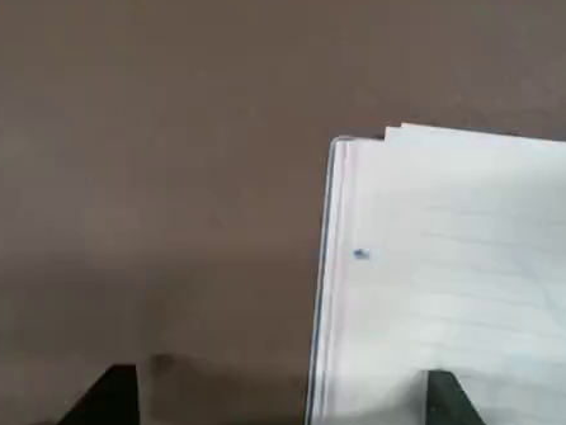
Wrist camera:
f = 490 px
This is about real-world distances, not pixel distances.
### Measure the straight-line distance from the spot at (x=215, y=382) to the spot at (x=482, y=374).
approximately 8.2 cm

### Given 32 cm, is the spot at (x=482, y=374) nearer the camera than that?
yes

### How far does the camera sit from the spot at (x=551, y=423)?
approximately 13.6 cm

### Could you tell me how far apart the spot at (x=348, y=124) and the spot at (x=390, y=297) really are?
approximately 5.4 cm

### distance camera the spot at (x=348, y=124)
approximately 15.0 cm

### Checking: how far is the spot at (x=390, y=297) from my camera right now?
approximately 14.4 cm

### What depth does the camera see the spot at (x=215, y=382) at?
approximately 15.7 cm

